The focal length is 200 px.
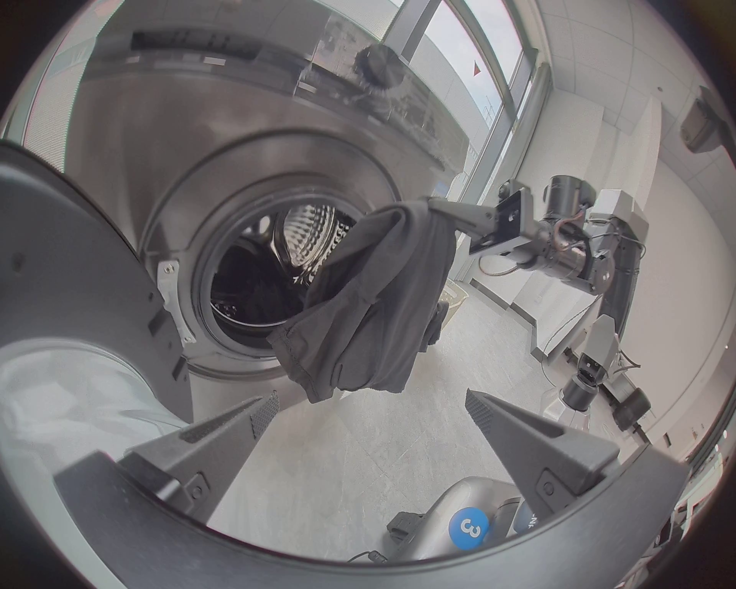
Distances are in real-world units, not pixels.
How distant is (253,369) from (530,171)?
8.972ft

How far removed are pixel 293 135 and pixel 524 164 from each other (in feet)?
8.405

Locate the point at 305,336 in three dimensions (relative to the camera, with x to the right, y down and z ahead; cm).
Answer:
(-6.1, 4.2, 18.9)

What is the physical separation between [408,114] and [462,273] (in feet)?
7.248

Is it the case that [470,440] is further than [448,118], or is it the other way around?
[470,440]

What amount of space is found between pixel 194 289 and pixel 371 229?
219mm

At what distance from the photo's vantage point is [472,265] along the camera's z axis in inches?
87.59

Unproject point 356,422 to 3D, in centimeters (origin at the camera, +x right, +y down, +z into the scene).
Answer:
(-3.7, 43.4, 60.4)

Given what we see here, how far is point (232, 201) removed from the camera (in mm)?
174

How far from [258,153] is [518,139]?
8.191 feet

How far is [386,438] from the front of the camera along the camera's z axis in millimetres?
584

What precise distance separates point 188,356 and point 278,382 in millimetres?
226

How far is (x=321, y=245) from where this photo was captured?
65.1 centimetres

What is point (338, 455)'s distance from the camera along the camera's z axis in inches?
19.32

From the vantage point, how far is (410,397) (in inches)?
30.11

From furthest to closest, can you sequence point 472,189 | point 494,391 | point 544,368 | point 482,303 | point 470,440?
point 482,303
point 472,189
point 544,368
point 494,391
point 470,440

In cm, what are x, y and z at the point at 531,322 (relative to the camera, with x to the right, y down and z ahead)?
(213.3, 37.2, 212.8)

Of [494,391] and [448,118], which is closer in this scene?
[448,118]

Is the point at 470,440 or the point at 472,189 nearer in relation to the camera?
the point at 470,440

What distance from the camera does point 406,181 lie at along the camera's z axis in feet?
1.009

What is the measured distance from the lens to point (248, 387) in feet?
1.161

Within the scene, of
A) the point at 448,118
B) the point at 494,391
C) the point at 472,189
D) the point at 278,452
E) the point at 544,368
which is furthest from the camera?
the point at 472,189

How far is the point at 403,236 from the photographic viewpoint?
171 mm
